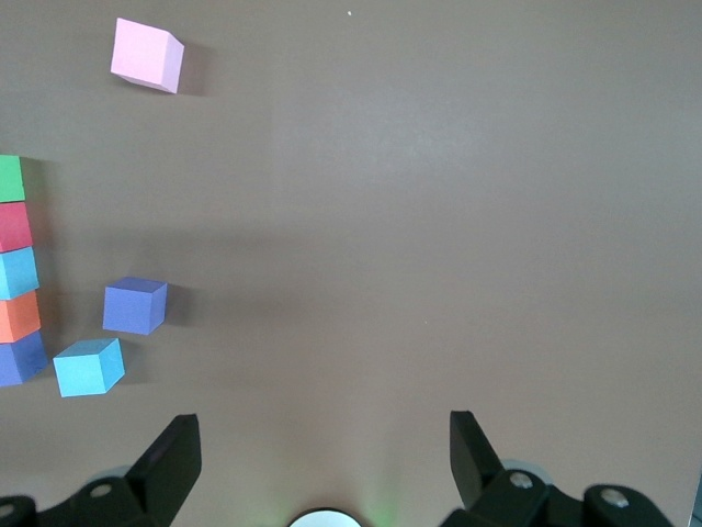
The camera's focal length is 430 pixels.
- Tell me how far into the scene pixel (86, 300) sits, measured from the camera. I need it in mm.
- 618 millimeters
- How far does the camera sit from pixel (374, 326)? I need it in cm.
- 65.8 centimeters
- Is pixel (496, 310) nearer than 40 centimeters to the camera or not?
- no
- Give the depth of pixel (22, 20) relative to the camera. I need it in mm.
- 539 millimeters
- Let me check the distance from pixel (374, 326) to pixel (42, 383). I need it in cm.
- 51.4 centimeters
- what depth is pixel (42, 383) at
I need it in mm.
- 640 millimeters
